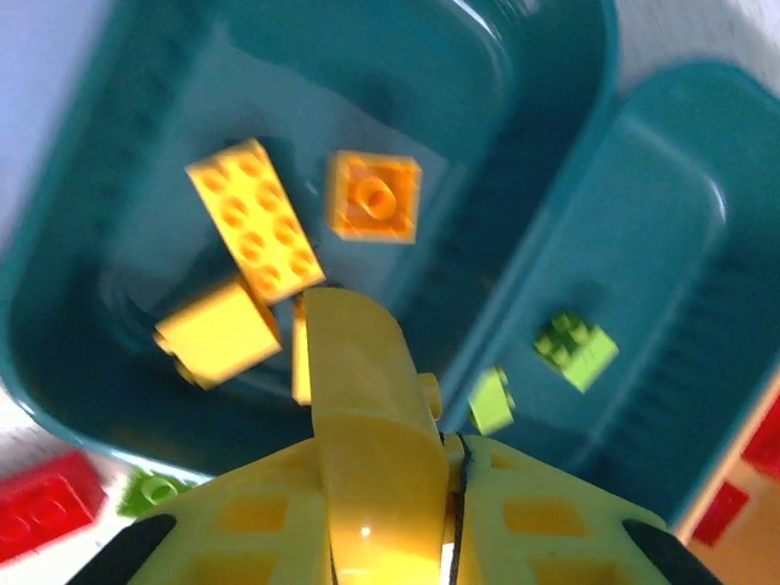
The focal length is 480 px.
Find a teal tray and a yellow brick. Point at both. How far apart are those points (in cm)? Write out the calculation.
Teal tray: pixel (480, 88), depth ~ 23.3 cm
Yellow brick: pixel (237, 183), depth ~ 19.8 cm
Offset across the image ~ 12.2 cm
Depth offset = 23.3 - 19.8 = 3.5 cm
Straight-line distance = sqrt(offset across the image**2 + depth offset**2) = sqrt(12.2**2 + 3.5**2) = 12.7 cm
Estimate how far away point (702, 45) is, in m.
0.262
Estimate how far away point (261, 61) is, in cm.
20.8
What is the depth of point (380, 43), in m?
0.218
